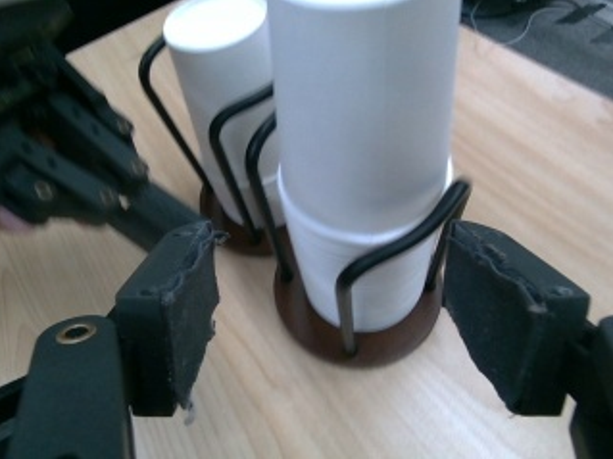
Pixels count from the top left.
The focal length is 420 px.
Estimate how far the spot at (x=308, y=208) lies from the spot at (x=469, y=314) in the physical scene. Say it as you would aloud.
Ten centimetres
Estimate the distance between the camera and the spot at (x=469, y=314). Say it as you would aloud.
Nine centimetres
How much distance separates the camera from the spot at (x=612, y=415)? Say it as you would aloud.
Six centimetres
How far is the spot at (x=612, y=415) from the spot at (x=223, y=319)? Say it as you would aloud.
Twenty-four centimetres
Of the spot at (x=223, y=319) and the spot at (x=575, y=141), is the latter farther from the camera? Return a boolean.
True
How far is the spot at (x=575, y=141) located from the spot at (x=218, y=346)? Say it as you would aloud.
Thirty-one centimetres
The spot at (x=362, y=321) — depth? Say it as you would aloud.
Twenty-four centimetres
